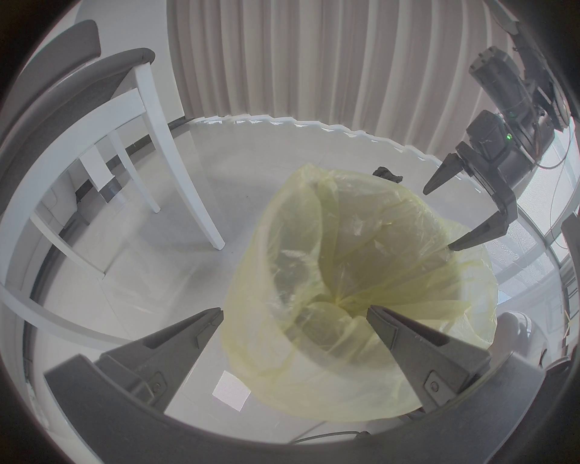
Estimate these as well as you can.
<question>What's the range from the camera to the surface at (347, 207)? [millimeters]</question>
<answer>216 millimeters</answer>
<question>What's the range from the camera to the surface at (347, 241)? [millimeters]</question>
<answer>248 millimeters</answer>
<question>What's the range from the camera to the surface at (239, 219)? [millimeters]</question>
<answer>490 millimeters</answer>
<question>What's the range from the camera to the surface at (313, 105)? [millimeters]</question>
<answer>1000 millimeters</answer>
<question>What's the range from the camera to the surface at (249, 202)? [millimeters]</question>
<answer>537 millimeters</answer>
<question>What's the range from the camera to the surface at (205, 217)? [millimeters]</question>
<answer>329 millimeters</answer>
